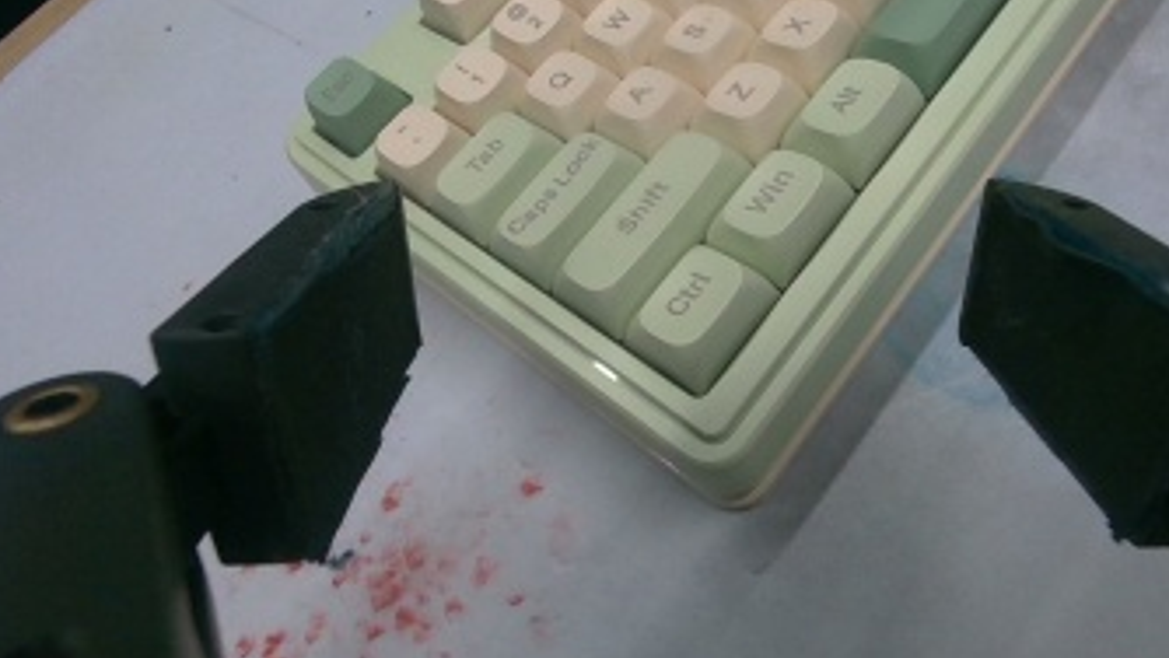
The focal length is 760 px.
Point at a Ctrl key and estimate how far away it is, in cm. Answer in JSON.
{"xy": [708, 302], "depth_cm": 12.5}
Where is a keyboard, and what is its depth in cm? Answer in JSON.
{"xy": [691, 103], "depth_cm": 15.2}
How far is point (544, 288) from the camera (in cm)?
14.5
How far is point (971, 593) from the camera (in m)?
0.118
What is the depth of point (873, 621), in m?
0.120
